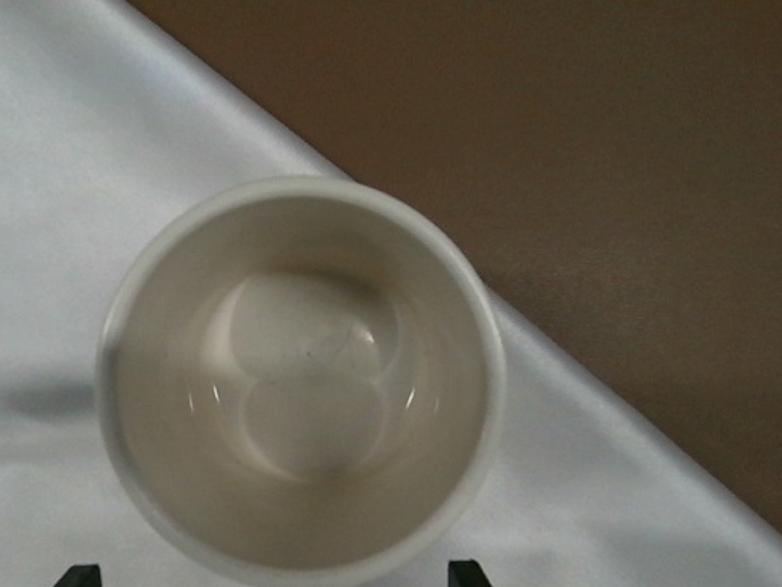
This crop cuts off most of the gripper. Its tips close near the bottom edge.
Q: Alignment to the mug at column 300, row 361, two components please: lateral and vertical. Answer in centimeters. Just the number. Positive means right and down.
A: +0.6, -5.6
